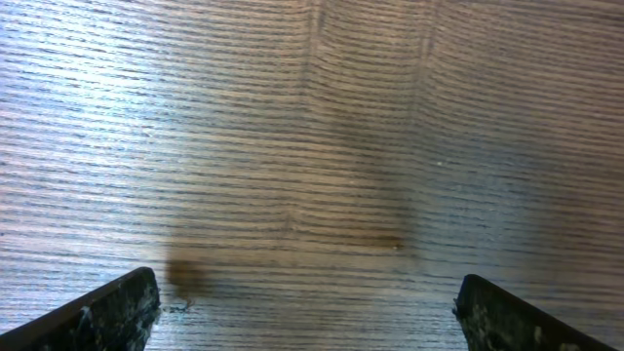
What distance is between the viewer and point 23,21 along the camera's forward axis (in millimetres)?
89

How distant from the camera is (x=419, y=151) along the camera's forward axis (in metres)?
0.106

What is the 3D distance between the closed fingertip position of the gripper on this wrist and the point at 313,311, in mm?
21

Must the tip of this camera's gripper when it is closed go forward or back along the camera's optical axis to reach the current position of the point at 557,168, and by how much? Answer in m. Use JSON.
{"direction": "forward", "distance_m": 0.017}

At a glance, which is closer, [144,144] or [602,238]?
[144,144]

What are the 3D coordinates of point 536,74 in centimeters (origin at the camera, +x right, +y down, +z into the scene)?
(7.6, -3.5, 10.6)

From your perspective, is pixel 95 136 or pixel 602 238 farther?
pixel 602 238

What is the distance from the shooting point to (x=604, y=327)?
0.410ft

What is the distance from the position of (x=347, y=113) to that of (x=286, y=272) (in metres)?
0.057

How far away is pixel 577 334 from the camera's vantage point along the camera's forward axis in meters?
0.061

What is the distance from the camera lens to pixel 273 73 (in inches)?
3.84

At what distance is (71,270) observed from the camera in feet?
0.329

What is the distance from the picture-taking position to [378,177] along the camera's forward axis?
0.350ft

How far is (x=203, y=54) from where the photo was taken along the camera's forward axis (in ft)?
0.311

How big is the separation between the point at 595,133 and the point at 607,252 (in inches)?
1.84

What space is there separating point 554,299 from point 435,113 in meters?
0.088

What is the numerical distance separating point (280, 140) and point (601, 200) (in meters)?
0.120

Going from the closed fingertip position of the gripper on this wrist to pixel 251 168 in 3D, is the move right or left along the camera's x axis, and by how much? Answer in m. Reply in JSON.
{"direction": "left", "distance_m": 0.019}

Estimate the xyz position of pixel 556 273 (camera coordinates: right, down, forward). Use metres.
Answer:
(0.093, 0.037, 0.119)

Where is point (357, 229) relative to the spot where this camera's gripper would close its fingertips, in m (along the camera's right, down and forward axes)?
(0.016, -0.016, 0.013)

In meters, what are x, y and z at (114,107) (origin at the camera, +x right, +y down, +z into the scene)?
(-0.060, -0.021, 0.094)

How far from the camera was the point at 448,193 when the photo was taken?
4.32 inches

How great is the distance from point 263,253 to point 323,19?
0.253ft

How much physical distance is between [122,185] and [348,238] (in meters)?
0.075
